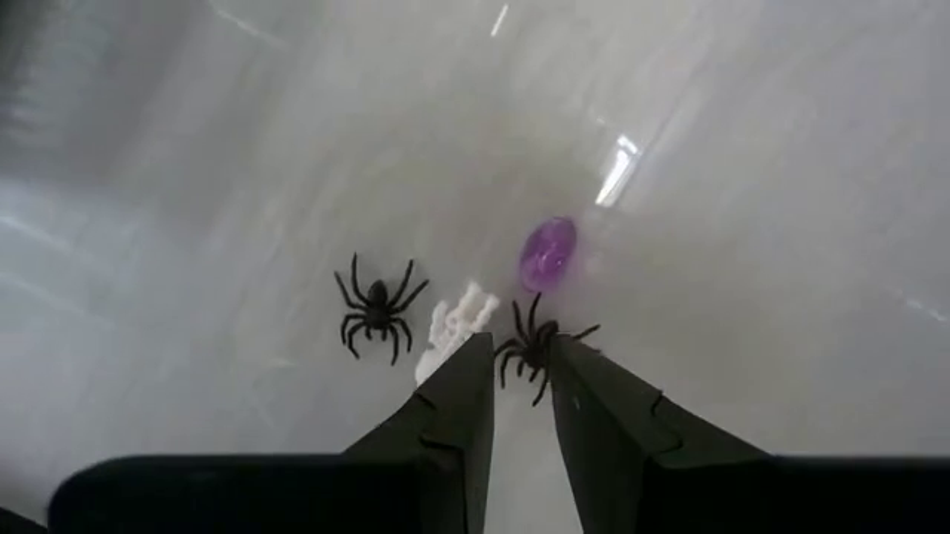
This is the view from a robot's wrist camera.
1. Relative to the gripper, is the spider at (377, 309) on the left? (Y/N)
Y
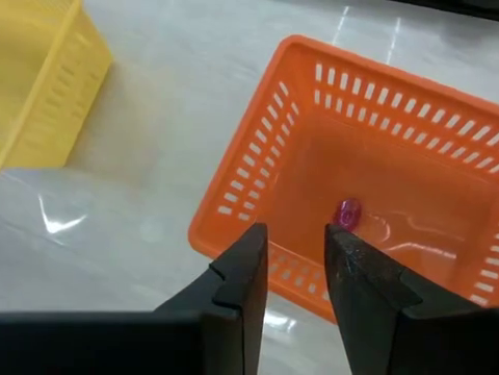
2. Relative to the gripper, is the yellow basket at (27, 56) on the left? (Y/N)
Y
